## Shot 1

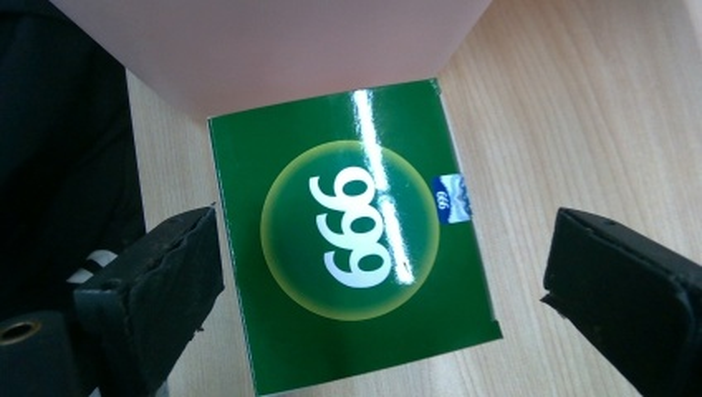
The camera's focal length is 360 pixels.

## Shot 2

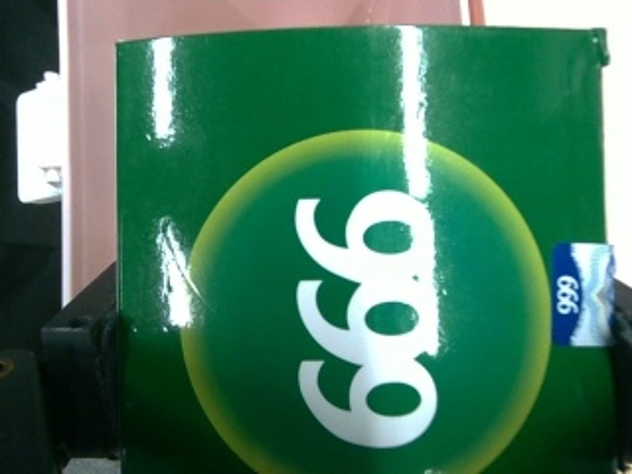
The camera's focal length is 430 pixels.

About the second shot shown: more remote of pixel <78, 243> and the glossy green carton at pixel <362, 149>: pixel <78, 243>
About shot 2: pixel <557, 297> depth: 0.07m
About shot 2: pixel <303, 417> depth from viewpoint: 0.06m
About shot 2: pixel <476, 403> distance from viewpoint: 0.07m
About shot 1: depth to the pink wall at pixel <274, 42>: 0.13m
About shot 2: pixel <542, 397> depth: 0.07m
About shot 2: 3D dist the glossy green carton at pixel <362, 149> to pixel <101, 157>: 0.13m
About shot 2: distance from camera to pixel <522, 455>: 0.07m
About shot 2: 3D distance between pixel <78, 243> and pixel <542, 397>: 0.15m
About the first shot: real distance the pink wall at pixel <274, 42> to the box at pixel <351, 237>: 0.08m
